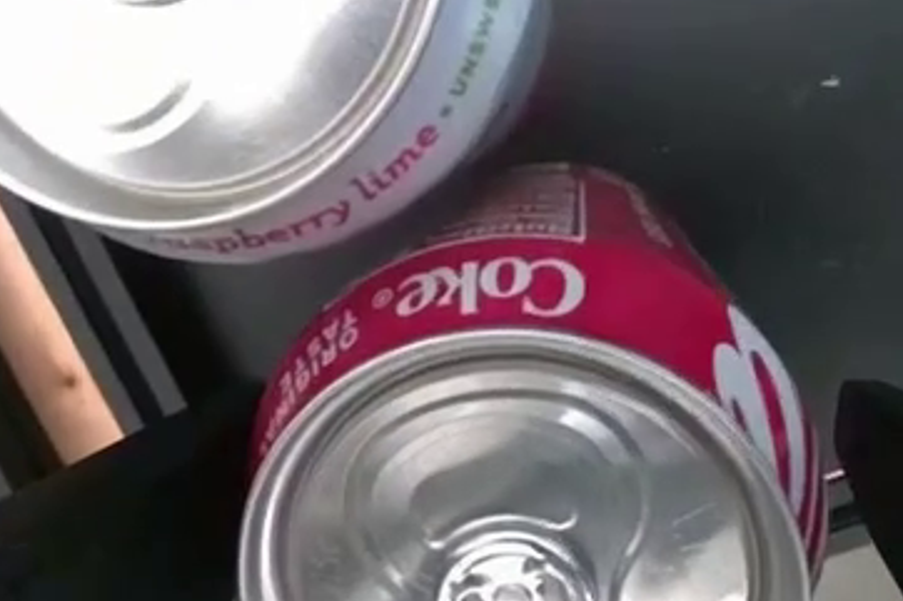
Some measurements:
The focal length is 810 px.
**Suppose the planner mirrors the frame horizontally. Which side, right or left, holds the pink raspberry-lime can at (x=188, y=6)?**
Right

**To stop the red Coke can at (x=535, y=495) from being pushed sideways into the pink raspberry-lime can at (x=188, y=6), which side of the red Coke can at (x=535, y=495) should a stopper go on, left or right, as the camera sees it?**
Left

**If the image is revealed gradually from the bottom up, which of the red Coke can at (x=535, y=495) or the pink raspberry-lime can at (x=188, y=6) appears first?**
The red Coke can

